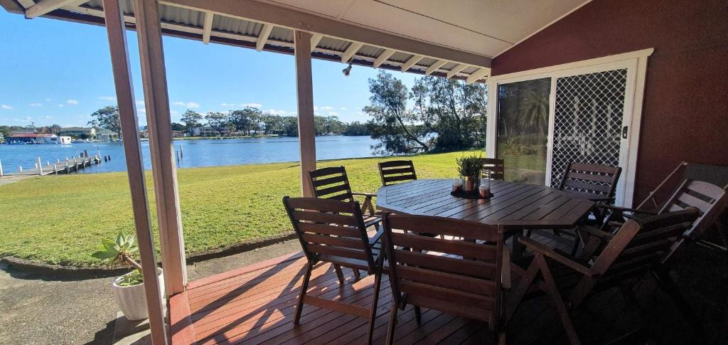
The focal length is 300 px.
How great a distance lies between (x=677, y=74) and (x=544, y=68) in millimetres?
1463

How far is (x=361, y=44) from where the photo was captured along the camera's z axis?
141 inches

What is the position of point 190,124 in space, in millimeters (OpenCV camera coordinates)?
(-3514, -963, 6039)

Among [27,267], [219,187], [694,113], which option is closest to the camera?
[27,267]

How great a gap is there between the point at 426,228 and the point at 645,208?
3970 mm

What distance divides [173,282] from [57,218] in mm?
3030

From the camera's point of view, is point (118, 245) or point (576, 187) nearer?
point (118, 245)

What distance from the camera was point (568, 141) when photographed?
14.6ft

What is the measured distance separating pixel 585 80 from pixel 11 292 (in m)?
6.47

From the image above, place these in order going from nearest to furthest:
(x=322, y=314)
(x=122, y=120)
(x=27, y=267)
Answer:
(x=122, y=120)
(x=322, y=314)
(x=27, y=267)

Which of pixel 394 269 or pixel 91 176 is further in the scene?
pixel 91 176

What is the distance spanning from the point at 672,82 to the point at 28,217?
22.0ft

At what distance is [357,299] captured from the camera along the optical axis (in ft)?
7.75

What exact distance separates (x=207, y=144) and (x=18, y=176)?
7205 millimetres

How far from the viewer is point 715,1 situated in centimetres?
308

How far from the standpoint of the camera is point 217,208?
5.80 m

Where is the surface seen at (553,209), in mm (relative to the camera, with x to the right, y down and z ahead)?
(1307, 255, 2061)

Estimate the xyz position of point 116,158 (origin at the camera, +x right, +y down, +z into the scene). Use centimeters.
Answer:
(-137, -7, 166)

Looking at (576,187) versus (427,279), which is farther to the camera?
(576,187)

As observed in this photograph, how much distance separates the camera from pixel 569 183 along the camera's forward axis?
3.36 meters

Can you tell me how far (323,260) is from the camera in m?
1.99

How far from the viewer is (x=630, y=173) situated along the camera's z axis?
3779 mm

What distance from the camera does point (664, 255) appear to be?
1843 millimetres
